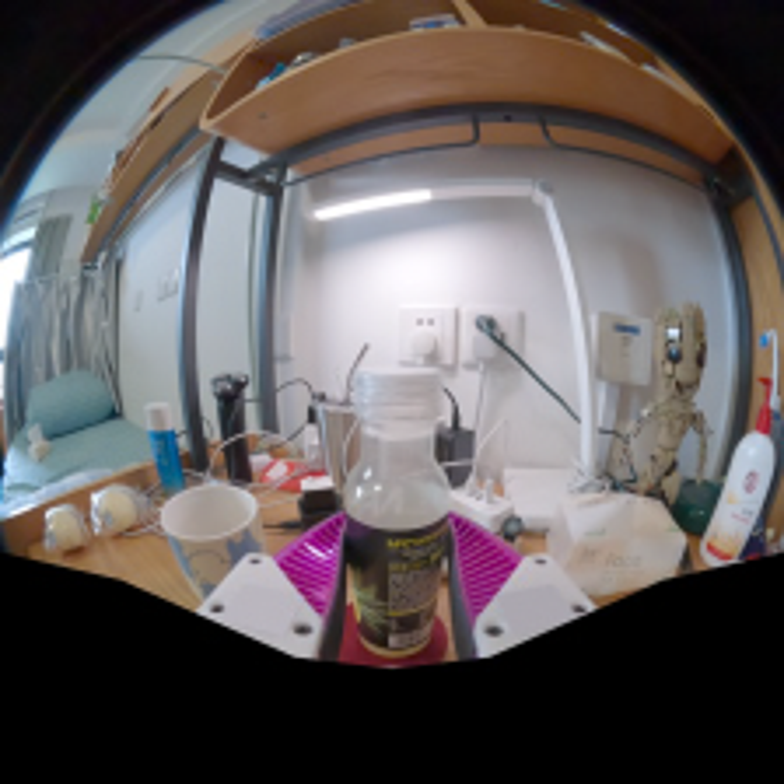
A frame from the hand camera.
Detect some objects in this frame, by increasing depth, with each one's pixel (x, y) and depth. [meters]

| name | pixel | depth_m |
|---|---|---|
| white paper cup | [208, 530] | 0.207 |
| white desk lamp | [540, 194] | 0.275 |
| blue spray can | [159, 414] | 0.286 |
| white power strip | [488, 509] | 0.291 |
| black power adapter | [323, 502] | 0.291 |
| black power adapter | [453, 442] | 0.335 |
| metal cup | [334, 421] | 0.341 |

